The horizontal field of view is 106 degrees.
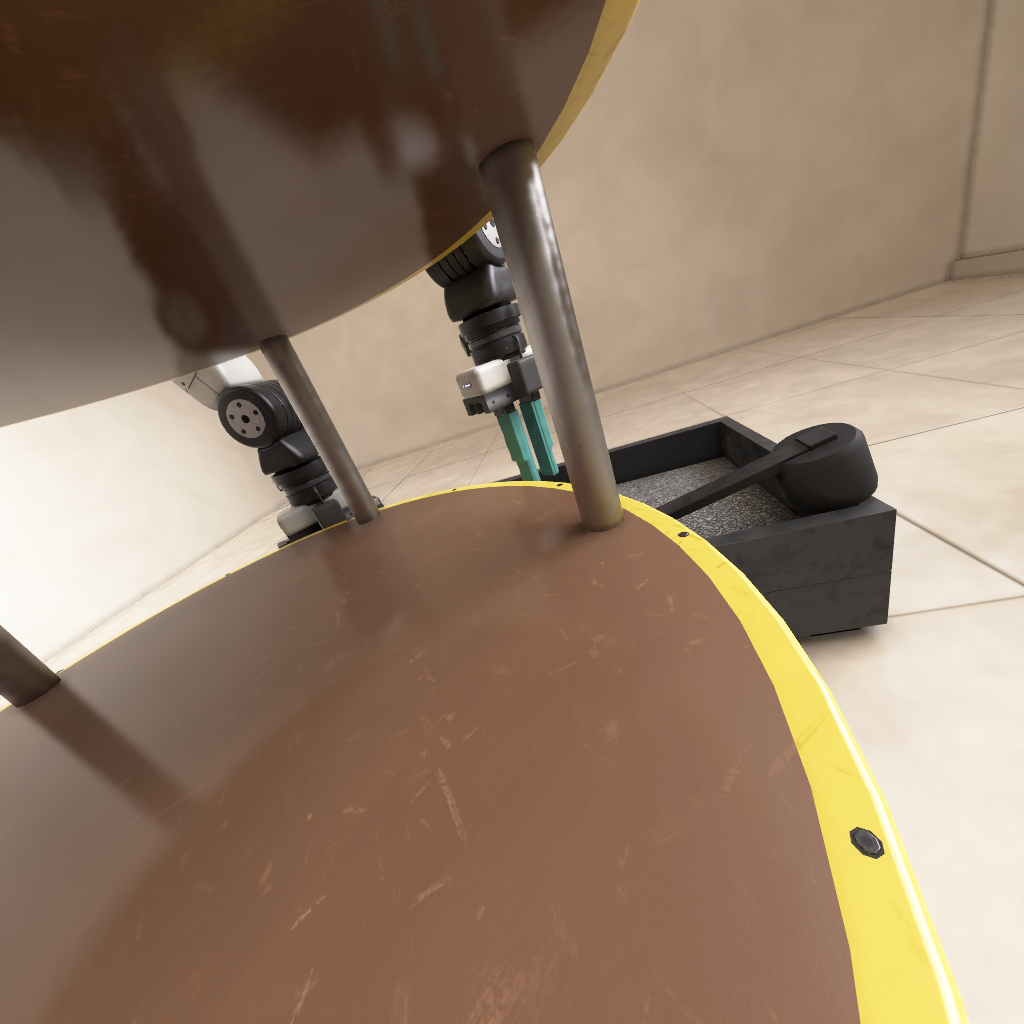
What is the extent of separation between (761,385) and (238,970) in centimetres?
225.6

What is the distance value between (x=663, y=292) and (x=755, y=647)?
3.093m

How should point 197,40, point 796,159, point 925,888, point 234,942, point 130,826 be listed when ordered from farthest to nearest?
point 796,159
point 925,888
point 130,826
point 234,942
point 197,40

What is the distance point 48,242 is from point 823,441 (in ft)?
2.323

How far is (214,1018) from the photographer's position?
0.323ft

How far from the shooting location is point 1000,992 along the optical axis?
0.301m

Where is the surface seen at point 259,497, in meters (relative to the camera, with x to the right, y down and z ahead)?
(-1.978, -0.114, 2.976)

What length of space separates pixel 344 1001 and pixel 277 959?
27 millimetres

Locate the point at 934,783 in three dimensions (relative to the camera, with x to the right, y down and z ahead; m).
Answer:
(0.465, 0.299, 0.418)

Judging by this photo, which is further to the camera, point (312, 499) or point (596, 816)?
point (312, 499)

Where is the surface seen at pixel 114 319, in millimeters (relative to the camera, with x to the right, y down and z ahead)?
(-209, -101, 200)

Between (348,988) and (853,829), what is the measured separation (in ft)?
0.427

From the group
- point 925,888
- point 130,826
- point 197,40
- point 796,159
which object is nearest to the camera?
point 197,40

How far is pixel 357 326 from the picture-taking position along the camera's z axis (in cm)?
294.3

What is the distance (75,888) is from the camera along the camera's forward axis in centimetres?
14.5

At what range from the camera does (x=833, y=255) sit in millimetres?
2441

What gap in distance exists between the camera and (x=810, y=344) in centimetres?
217.9

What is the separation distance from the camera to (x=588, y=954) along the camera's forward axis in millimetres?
87

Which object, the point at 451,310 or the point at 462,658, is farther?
the point at 451,310

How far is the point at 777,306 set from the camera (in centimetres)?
259.3

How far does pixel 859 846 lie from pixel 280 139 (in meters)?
0.248

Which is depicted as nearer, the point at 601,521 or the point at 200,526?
the point at 601,521

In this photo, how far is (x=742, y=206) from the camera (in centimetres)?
238.3
